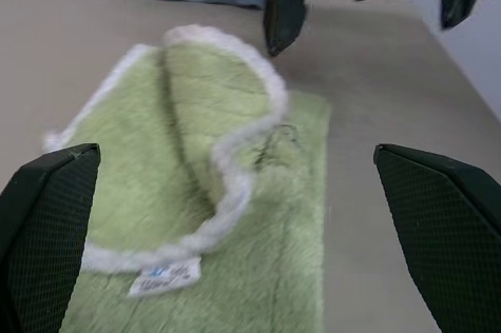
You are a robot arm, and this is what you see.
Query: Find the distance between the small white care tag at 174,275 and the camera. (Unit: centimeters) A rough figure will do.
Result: 15
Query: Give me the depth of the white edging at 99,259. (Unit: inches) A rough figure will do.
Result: 6
